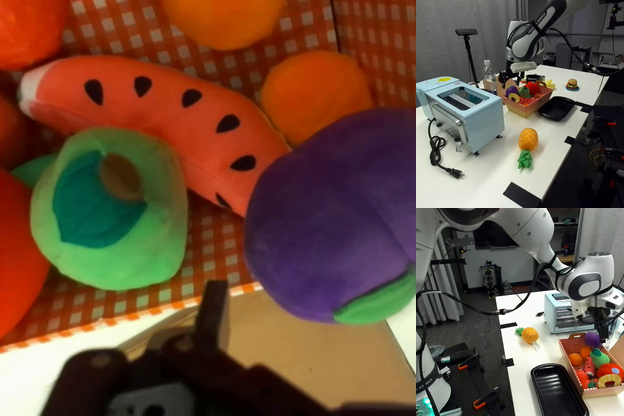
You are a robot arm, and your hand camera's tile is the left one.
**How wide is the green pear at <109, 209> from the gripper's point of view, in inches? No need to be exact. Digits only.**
2

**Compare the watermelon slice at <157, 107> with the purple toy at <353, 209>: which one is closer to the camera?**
purple toy

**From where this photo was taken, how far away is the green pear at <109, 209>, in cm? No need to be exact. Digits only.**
16

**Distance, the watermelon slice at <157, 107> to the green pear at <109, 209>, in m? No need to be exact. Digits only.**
0.07

